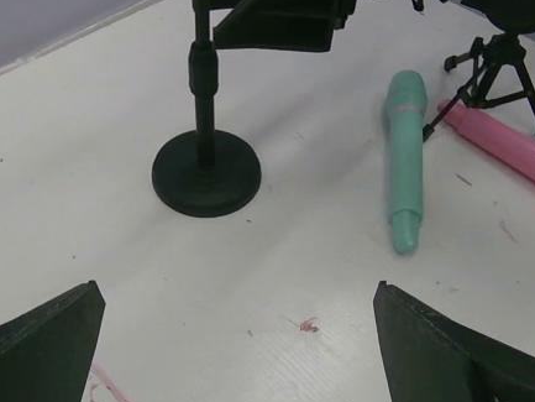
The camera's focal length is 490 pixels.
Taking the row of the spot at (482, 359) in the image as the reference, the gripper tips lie above it.
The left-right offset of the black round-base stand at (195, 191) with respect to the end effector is 5.3 centimetres left.
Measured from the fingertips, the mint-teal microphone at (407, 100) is 44.5 centimetres away.
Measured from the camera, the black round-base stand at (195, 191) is 46.7 centimetres away.
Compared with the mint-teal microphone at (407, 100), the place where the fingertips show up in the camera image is lower.
